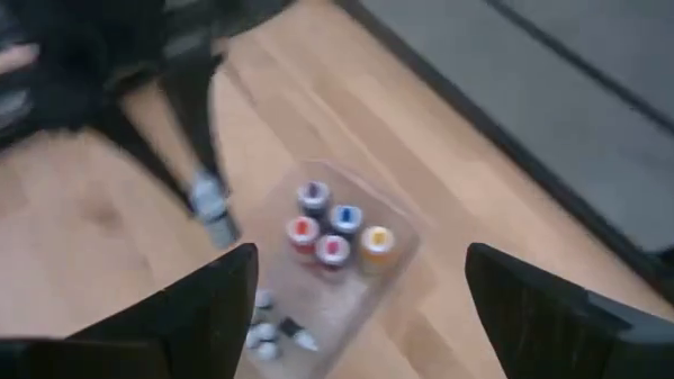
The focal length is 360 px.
Q1. Before grasping, the arm should get the bottle @ x=209, y=208 into the image centre. Should the camera yaw left or right? Format: JSON
A1. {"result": "left"}

Q2. Would turning the camera right reduce the error in centring the bottle @ x=209, y=208? Format: JSON
A2. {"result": "no"}

